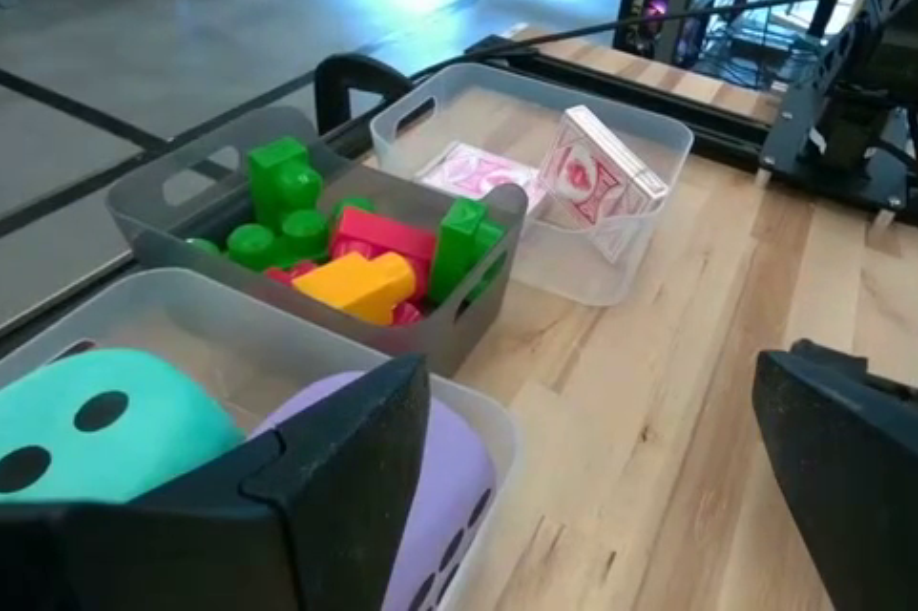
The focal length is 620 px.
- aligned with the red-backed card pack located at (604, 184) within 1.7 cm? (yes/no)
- No
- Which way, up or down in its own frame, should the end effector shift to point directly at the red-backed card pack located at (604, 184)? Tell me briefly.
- Shift down.
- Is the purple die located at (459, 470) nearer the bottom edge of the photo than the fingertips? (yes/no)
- Yes.
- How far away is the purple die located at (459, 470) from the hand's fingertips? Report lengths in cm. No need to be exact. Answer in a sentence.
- The purple die located at (459, 470) lies roughly 13 cm from the fingertips.
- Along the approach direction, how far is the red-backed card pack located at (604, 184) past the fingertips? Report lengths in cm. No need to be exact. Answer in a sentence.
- Moving straight along its axis, the tool tip reaches the level of the red-backed card pack located at (604, 184) after 32 cm.
